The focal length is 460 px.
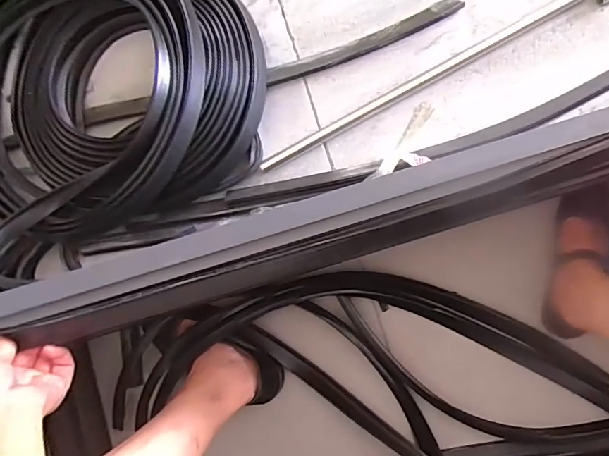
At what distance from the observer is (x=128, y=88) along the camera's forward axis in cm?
87.6

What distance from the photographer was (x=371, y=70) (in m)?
0.77

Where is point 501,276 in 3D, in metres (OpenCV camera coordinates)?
(0.333, 0.082, 0.725)

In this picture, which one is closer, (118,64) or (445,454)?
(445,454)

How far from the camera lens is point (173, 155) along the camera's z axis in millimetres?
748

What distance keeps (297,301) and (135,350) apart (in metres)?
0.28

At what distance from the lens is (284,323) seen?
2.460 feet

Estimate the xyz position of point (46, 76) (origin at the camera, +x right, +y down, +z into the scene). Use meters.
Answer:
(-0.412, -0.250, 0.852)

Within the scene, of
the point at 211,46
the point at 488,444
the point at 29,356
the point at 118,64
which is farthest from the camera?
the point at 118,64

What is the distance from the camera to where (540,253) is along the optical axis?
2.313 ft

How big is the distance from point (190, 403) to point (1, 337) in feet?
0.71

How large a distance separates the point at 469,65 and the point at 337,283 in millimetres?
426

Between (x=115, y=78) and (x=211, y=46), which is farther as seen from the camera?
(x=115, y=78)

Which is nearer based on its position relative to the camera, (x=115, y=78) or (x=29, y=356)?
(x=29, y=356)

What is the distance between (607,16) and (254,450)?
3.059 feet

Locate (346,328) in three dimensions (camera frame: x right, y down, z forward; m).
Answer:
(0.073, 0.160, 0.735)

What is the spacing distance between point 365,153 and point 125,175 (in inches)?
14.54

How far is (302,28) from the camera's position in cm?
80.3

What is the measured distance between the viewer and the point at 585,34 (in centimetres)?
68.8

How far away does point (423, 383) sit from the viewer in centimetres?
72.1

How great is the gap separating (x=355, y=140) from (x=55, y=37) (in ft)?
1.76

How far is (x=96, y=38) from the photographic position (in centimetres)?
87.1

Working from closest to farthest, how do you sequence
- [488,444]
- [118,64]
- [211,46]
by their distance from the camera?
1. [488,444]
2. [211,46]
3. [118,64]
